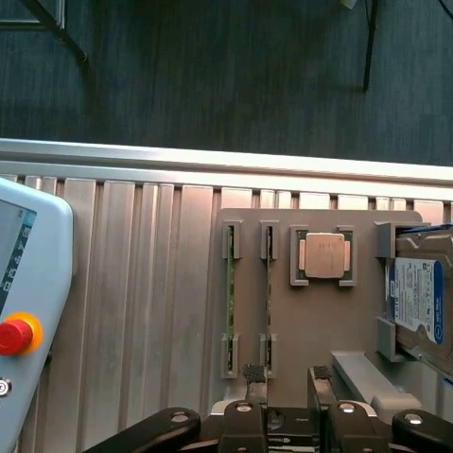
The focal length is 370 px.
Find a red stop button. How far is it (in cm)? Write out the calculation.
Pixel: (11, 336)
Edge pixels: (12, 320), (12, 355)
Size in pixels = 355 − 320 = 35 px
True size ≈ 2.9 cm
Distance from the camera = focal length × true size / size in pixels = 370 × 2.9 / 35 = 30.7 cm
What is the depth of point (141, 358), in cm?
36.9
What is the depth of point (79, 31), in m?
1.237
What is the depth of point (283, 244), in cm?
37.2
